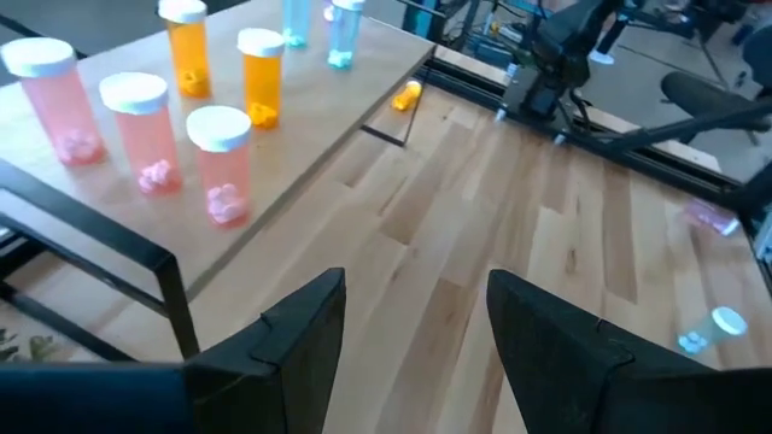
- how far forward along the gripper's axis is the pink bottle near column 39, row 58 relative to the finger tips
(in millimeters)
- About 97 mm along the axis.
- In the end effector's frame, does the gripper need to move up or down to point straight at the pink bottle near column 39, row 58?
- Move the gripper up.
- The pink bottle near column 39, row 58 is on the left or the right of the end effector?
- Left.
